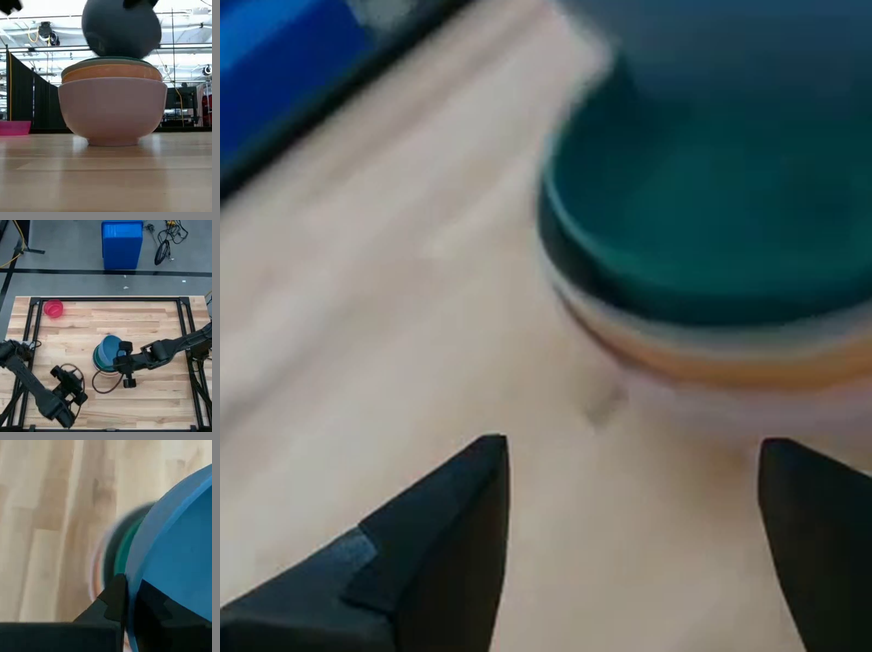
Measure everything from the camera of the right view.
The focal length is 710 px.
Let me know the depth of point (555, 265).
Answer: Approximately 25.5 cm.
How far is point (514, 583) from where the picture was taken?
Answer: The depth is 30.8 cm.
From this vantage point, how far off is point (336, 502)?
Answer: Somewhere near 36.2 cm.
